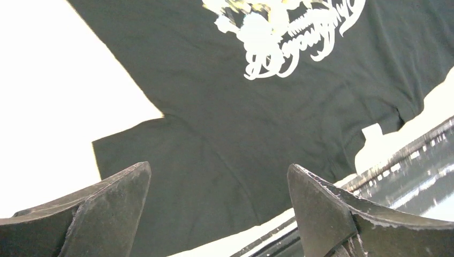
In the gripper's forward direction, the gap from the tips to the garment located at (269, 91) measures 196mm.
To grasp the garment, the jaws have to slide right.
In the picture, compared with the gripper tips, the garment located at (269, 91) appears higher.
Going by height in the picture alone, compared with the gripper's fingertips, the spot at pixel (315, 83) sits higher.
